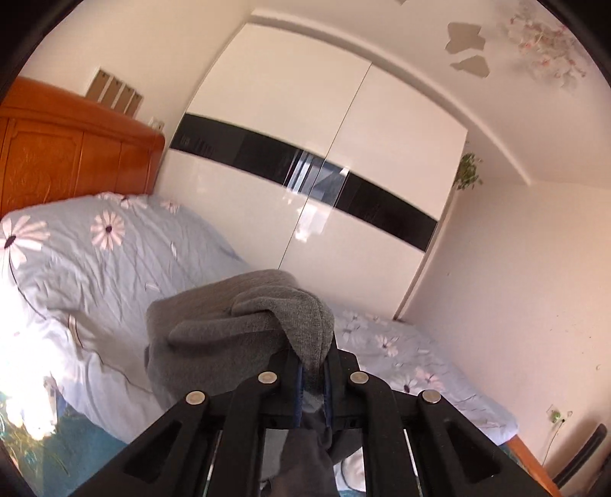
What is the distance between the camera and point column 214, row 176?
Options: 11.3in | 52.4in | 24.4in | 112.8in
52.4in
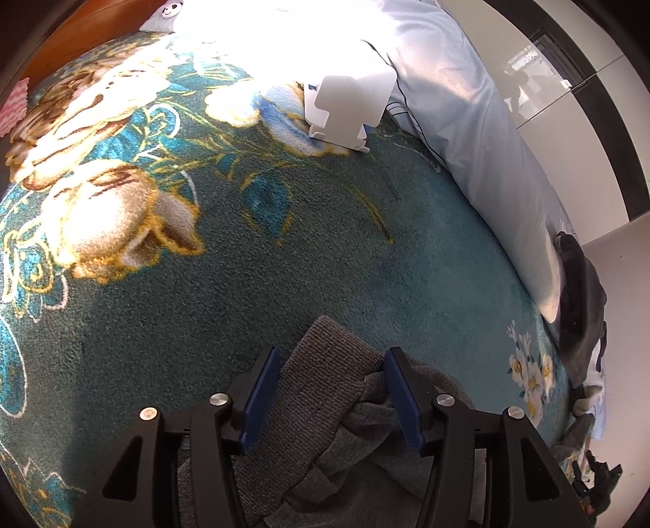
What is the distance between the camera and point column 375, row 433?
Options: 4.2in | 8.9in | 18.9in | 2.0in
4.2in
